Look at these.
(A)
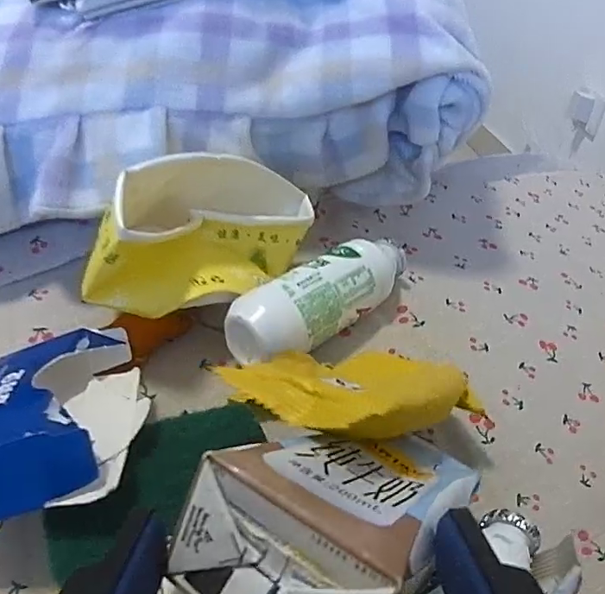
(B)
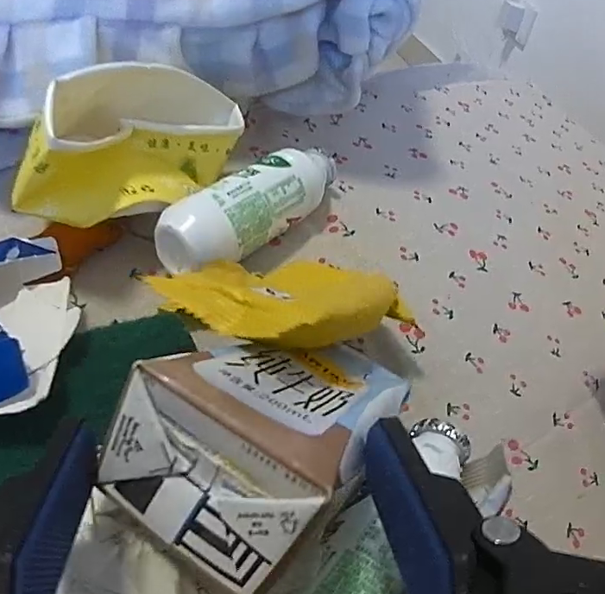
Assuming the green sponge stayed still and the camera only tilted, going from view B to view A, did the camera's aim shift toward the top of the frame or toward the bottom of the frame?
toward the top of the frame
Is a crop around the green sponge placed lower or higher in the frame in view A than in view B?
lower
